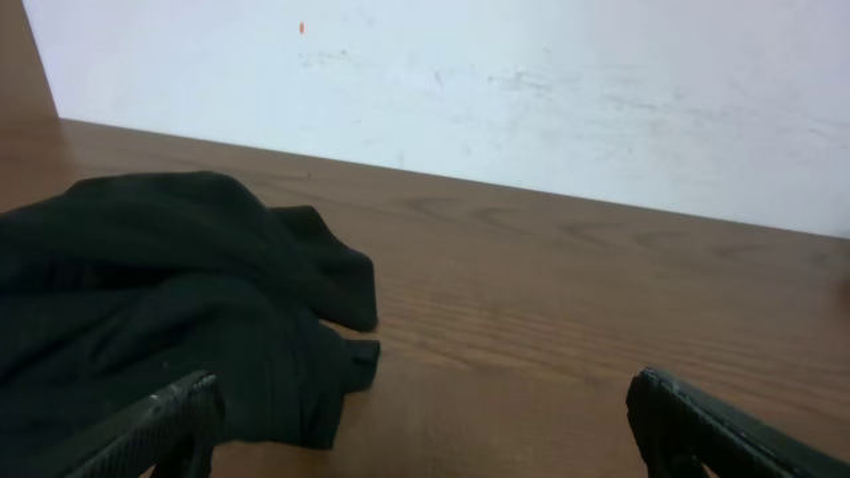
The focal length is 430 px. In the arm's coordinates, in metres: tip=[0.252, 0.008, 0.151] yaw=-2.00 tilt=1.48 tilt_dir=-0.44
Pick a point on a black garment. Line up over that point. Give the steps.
Black garment: at (169, 280)
Where the gripper would land: below the image
Offset right in the image ≈ -0.157 m
Offset up in the image ≈ 0.167 m
Image right, in the arm's axes = (cos(yaw), sin(yaw)) = (cos(-2.00), sin(-2.00)) = (-0.416, -0.909)
Image up, in the arm's axes = (-sin(yaw), cos(yaw)) = (0.909, -0.416)
Move = offset right × image right + offset up × image up = -0.157 × (-0.416, -0.909) + 0.167 × (0.909, -0.416) = (0.217, 0.073) m
Goal = tip + move = (0.252, 0.008) + (0.217, 0.073) = (0.469, 0.081) m
Distance to move = √(0.217² + 0.073²) = 0.229 m
Already lined up (within 0.02 m)? 0.229 ≥ 0.02, so no
